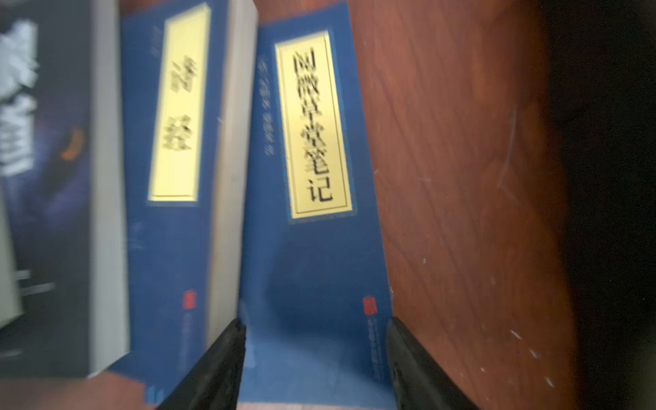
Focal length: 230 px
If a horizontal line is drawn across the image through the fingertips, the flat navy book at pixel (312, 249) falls above it.
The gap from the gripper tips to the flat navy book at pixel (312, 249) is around 3.5 cm.
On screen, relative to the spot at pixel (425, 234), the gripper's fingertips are lower.
